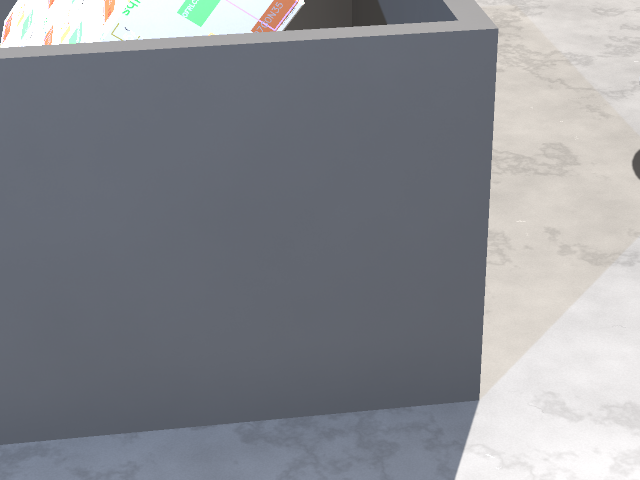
Of pixel [262, 108] and pixel [330, 23], the one with the larger depth is pixel [330, 23].
From the viewpoint of this photo, pixel [558, 11] is 102.8 cm away.
Along the camera's viewing axis, pixel [347, 34] is 44.5 cm out.
Of pixel [598, 192] and pixel [176, 389], the more remote from the camera is pixel [598, 192].
